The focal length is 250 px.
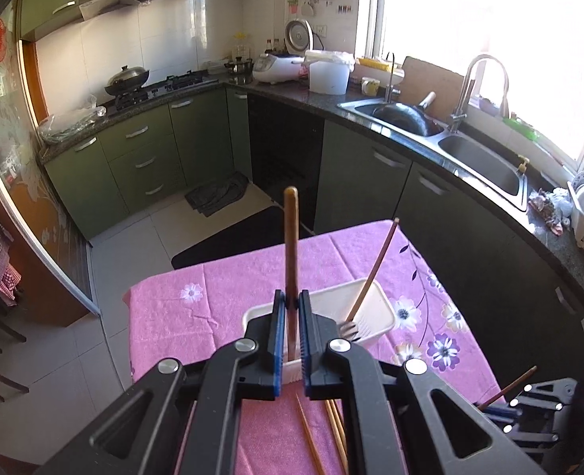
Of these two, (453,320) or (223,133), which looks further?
(223,133)

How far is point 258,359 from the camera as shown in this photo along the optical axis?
73mm

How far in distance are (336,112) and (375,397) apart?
949 mm

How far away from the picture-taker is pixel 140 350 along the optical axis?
321 millimetres

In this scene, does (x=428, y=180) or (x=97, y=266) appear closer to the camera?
(x=428, y=180)

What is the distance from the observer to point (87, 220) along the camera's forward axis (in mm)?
1217

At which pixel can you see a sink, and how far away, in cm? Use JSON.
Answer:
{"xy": [480, 160], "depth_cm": 77.7}

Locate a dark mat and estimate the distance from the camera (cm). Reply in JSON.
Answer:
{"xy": [217, 192], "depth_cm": 173.4}

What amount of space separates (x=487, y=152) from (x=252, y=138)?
127.8 centimetres

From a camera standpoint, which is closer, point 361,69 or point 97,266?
point 361,69

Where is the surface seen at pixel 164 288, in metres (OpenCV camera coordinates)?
(-0.238, 0.095, 0.406)

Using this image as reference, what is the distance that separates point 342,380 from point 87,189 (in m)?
1.691

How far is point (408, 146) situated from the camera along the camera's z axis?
0.665 m

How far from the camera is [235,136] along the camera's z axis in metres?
1.572

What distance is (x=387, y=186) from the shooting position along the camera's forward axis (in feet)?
2.673

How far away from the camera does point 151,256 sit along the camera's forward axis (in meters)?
1.337

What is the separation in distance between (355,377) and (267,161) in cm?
144.4

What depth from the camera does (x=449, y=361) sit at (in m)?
0.316

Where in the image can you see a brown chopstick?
(291, 239)

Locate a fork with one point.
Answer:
[348, 328]

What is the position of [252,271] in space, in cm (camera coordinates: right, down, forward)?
(-7.3, 6.2, 44.2)
